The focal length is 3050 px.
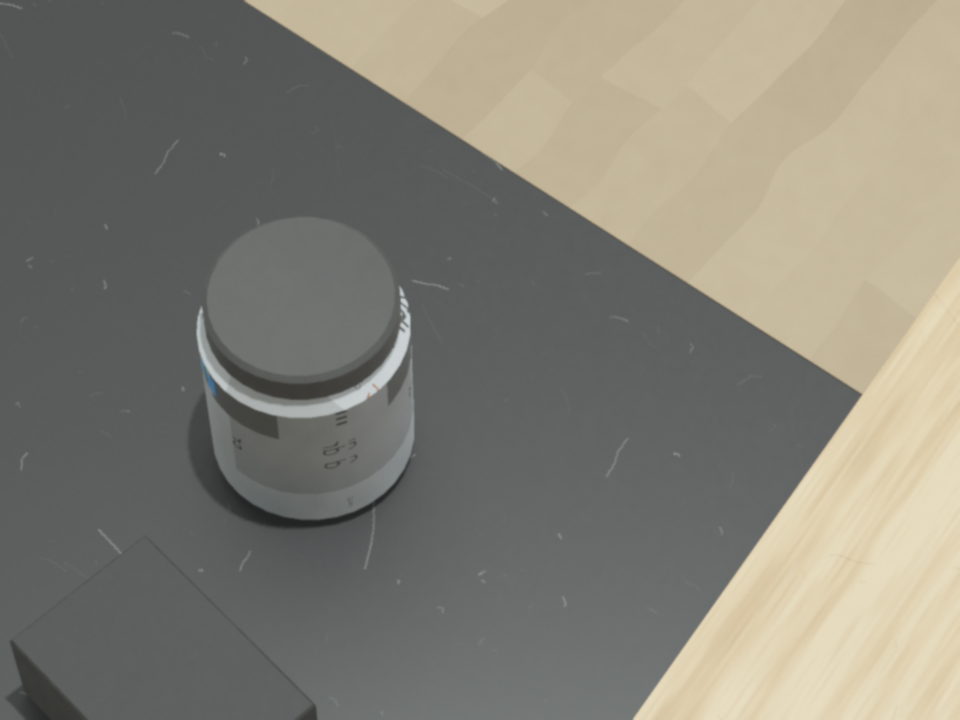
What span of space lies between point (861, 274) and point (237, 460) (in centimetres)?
106.0

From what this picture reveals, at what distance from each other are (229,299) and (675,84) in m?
1.162

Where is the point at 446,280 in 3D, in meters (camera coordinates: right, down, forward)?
(-0.013, -0.031, 1.202)

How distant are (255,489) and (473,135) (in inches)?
42.21

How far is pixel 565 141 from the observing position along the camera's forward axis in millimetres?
2177

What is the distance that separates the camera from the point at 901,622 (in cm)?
112.2

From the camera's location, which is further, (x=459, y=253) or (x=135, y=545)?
(x=459, y=253)

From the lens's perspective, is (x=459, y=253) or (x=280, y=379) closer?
(x=280, y=379)

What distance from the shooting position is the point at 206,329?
1076 mm

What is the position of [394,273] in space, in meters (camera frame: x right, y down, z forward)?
(-0.030, -0.031, 1.086)

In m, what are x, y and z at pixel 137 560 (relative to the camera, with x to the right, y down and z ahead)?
(-0.122, 0.072, 1.089)

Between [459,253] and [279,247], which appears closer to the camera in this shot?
[279,247]

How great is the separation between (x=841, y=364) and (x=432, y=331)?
926mm

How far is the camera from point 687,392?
117.5cm

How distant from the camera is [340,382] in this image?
3.502ft

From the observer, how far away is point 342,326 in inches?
42.21

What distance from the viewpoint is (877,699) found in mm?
1105

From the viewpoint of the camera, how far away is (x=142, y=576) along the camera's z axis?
1085mm

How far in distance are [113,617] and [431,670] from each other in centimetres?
11.9

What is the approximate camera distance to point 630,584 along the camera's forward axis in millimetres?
1131

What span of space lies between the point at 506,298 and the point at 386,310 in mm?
130
